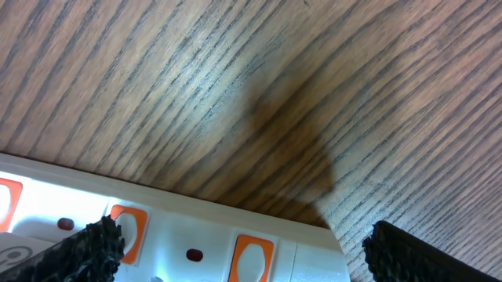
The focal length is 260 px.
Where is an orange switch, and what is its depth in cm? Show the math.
Position in the image: (252, 262)
Edge pixels: (233, 257), (269, 264)
Size in pixels = √((269 − 233)² + (264 − 257)²) = 37 px
Actual size ≈ 1.5 cm
Depth = focal length × actual size ÷ size in pixels = 260 × 1.5 ÷ 37 = 10.5 cm
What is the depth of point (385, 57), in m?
0.106
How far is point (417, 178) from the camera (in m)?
0.115
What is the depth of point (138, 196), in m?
0.110
